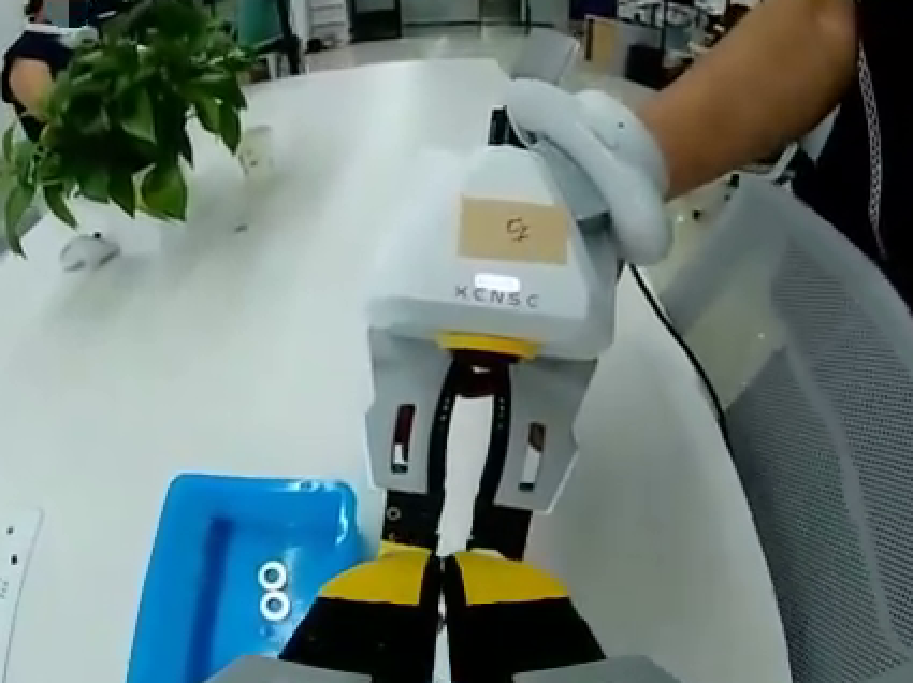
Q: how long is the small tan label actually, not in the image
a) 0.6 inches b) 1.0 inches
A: b
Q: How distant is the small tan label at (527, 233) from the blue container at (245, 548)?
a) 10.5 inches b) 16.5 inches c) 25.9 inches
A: a
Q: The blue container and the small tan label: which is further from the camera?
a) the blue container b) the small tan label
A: a
